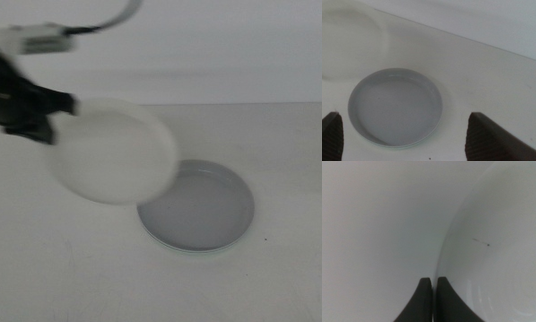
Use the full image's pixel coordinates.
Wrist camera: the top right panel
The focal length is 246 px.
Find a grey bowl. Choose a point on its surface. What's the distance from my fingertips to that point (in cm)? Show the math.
Where the fingertips would meet: pixel (406, 128), depth ≈ 11.9 cm
Grey bowl: pixel (395, 107), depth ≈ 51.0 cm
Forward = object depth - fingertip depth = 51.0 - 11.9 = 39.1 cm
Right of the fingertips ≈ -0.1 cm
Down from the fingertips ≈ 6.2 cm
Total distance = √(forward² + right² + down²) = √(39.1² + (-0.1)² + 6.2²) = 39.6 cm
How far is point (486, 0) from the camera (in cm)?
57.3
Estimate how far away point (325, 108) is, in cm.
51.9
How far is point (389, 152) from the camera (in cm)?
44.7
